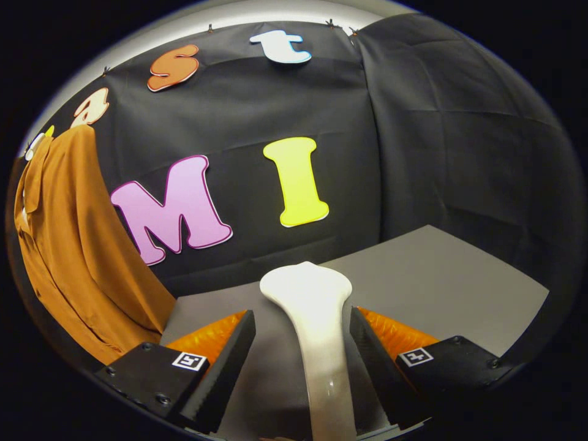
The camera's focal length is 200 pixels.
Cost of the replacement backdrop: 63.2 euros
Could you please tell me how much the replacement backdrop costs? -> The replacement backdrop costs 63.2 euros.
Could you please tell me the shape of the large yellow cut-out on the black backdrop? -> A capital letter I
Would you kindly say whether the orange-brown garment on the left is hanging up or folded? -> The orange-brown garment is hanging up.
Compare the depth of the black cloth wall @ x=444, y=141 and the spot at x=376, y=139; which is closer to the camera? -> black cloth wall @ x=444, y=141
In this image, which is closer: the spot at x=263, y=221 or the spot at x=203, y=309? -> spot at x=203, y=309
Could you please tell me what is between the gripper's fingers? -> A white object with a long handle
